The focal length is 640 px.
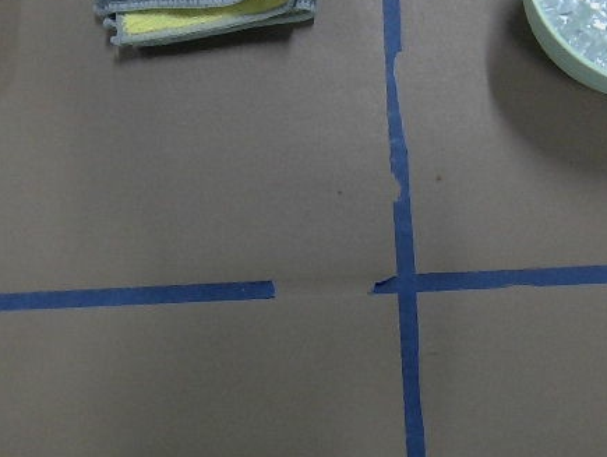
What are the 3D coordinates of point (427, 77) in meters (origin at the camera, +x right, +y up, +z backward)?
(0.070, 0.085, -0.365)

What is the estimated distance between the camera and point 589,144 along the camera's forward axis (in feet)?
1.157

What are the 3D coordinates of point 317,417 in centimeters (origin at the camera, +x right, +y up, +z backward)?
(0.7, -10.0, -33.9)

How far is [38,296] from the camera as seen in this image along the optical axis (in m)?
0.360

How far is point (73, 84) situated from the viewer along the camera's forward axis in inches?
14.94

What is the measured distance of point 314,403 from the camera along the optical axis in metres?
0.340

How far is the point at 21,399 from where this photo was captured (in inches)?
13.84

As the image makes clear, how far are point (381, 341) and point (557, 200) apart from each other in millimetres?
122

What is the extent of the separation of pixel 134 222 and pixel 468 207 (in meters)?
0.185

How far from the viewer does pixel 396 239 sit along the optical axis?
351 millimetres

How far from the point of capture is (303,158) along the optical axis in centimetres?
36.3

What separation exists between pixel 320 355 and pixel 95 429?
0.418 ft

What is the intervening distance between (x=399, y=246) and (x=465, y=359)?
0.069 metres

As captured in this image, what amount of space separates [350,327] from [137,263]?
0.123 m

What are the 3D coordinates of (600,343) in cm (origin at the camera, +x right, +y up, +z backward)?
(15.6, -6.0, -33.5)

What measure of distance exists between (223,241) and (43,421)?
0.137 meters

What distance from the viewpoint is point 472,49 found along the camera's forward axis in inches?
14.41

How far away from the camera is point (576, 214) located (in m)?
0.347
